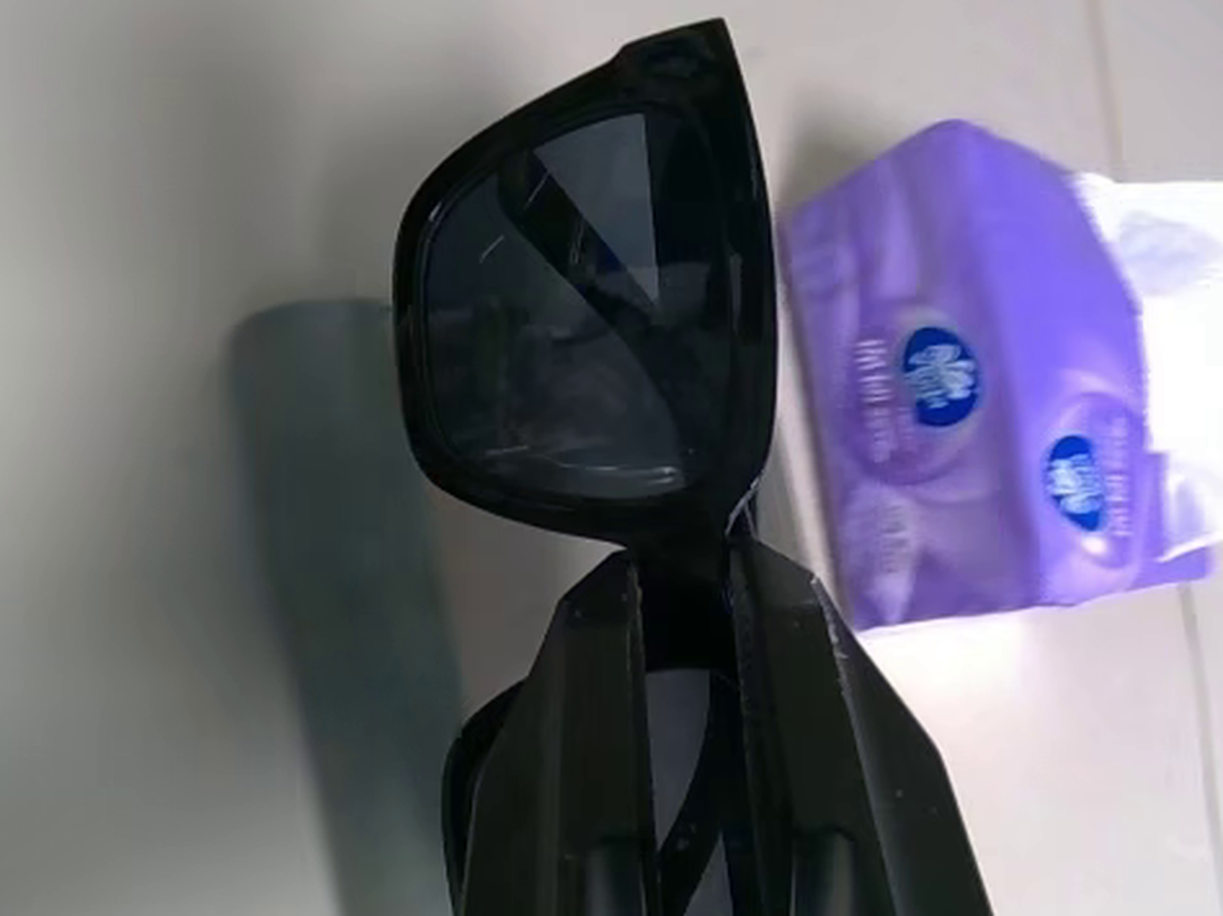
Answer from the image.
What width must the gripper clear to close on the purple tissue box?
I'd put it at 0.080 metres.
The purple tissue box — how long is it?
Maybe 0.117 metres.
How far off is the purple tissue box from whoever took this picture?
0.240 metres, roughly.
